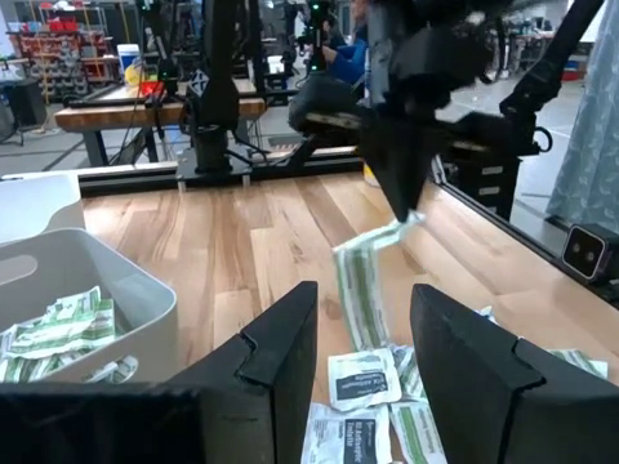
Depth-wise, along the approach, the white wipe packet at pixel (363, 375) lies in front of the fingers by 150 mm.
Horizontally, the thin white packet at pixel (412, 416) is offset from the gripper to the right.
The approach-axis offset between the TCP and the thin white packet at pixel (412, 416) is 113 mm.
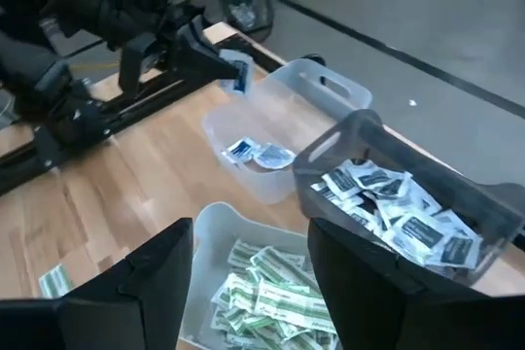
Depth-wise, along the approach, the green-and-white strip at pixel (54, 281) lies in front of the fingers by 241 mm.
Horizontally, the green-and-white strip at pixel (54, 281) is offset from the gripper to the left.
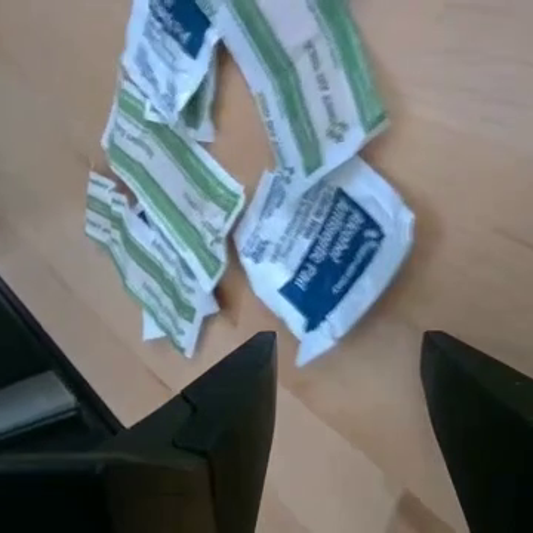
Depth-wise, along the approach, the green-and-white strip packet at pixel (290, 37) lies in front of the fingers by 33 mm.
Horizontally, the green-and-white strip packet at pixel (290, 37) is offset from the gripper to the left.
